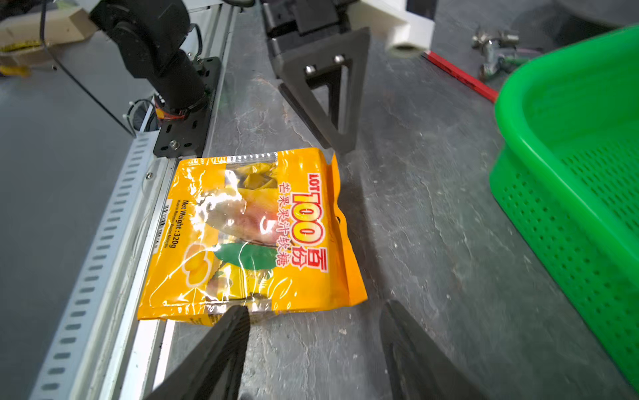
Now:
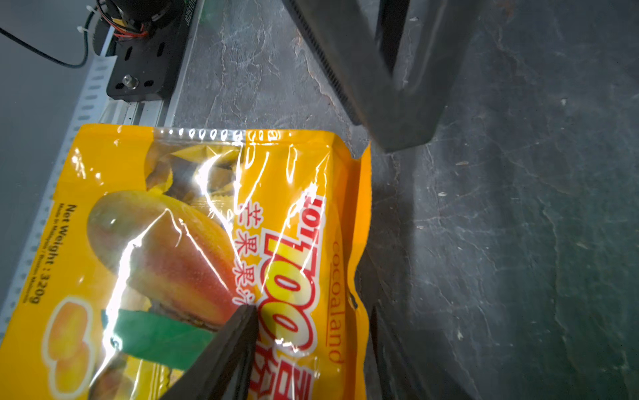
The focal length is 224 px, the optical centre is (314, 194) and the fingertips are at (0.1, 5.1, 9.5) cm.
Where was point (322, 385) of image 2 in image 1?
[331, 249]
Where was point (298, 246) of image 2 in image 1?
[310, 195]
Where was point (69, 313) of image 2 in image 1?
[194, 249]
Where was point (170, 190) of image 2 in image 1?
[237, 185]
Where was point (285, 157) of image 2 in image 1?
[297, 160]
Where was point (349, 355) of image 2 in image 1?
[338, 239]
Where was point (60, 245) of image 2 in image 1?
[182, 219]
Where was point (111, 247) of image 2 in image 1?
[212, 216]
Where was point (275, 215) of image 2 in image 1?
[296, 185]
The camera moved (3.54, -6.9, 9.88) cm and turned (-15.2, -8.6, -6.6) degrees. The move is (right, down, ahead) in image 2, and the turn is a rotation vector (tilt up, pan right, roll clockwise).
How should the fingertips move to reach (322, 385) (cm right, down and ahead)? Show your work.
In image 1: (331, 249)
Lens distortion: small
Without the rotation = (331, 249) rotated by (15.2, 8.6, 6.6) degrees = (362, 193)
Shift in y = 193 - 385 = -192 px
Pixels from centre = 193 - 194 = -1 px
Depth = (focal length * move down - pixels from centre * move ahead) / shift = (224 * (-6.9) - (-1) * 9.88) / (-192) = (-1545.6 - (-9.88)) / (-192) = -1535.72 / (-192) = 8.0 cm
Right of the camera ≈ 0.3 cm
Down from the camera ≈ 6.4 cm
Offset = (right, down, depth) - fingertips = (0.3, 6.4, 8.0) - (0.1, 5.1, 9.5) = (0.2, 1.3, -1.5) cm
Between the fingers? yes
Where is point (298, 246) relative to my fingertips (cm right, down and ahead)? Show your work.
In image 1: (310, 195)
Lens distortion: small
Without the rotation = (310, 195) rotated by (15.2, 8.6, 6.6) degrees = (348, 135)
Shift in y = 135 - 246 = -111 px
Pixels from centre = 135 - 194 = -59 px
Depth = (focal length * move down - pixels from centre * move ahead) / shift = (224 * (-6.9) - (-59) * 9.88) / (-111) = (-1545.6 - (-582.92)) / (-111) = -962.68 / (-111) = 8.7 cm
Right of the camera = (x - centre x) * depth / focal length = (298 - 314) * 8.7 / 224 = -0.6 cm
Down from the camera = (y - centre y) * depth / focal length = (246 - 194) * 8.7 / 224 = 2.0 cm
Offset = (right, down, depth) - fingertips = (-0.6, 2.0, 8.7) - (0.1, 5.1, 9.5) = (-0.7, -3.1, -0.8) cm
Between the fingers? no
